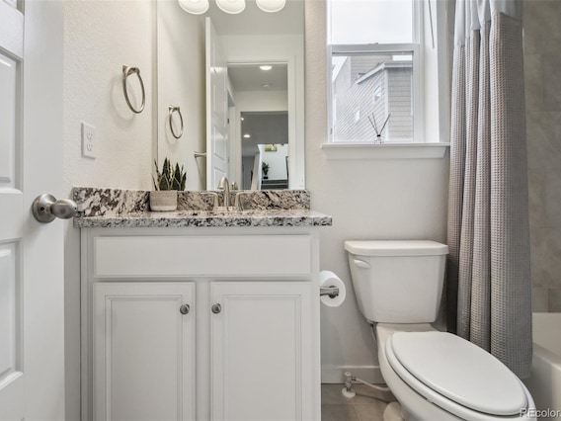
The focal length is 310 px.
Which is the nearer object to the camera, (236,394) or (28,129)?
(28,129)

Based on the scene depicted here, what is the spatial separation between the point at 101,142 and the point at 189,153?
51 centimetres

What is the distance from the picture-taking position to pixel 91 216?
1032mm

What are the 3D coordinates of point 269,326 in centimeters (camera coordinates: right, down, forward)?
(-4, 37, 99)

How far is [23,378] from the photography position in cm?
58

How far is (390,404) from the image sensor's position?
140cm

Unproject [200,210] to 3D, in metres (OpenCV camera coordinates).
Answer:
(-0.41, 0.00, 1.55)

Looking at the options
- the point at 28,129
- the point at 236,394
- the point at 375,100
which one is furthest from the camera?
the point at 375,100

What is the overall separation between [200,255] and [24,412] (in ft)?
1.75

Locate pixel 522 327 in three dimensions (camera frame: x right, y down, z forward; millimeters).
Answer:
(877, 425, 1173)

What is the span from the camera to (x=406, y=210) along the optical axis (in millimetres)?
1623

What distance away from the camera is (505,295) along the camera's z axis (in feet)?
3.85

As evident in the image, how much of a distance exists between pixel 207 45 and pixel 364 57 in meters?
0.84

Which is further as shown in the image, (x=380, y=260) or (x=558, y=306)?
(x=558, y=306)

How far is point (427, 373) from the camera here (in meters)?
0.96

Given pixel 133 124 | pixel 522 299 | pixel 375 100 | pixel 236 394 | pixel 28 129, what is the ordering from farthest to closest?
pixel 375 100, pixel 133 124, pixel 522 299, pixel 236 394, pixel 28 129

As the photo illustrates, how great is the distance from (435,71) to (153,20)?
1.48 meters

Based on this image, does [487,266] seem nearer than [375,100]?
Yes

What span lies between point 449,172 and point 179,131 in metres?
1.39

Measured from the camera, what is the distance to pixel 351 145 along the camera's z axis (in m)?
1.57

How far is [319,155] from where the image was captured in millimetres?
1613

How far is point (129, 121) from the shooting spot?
1.37 meters

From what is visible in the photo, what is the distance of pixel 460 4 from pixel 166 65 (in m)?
1.43
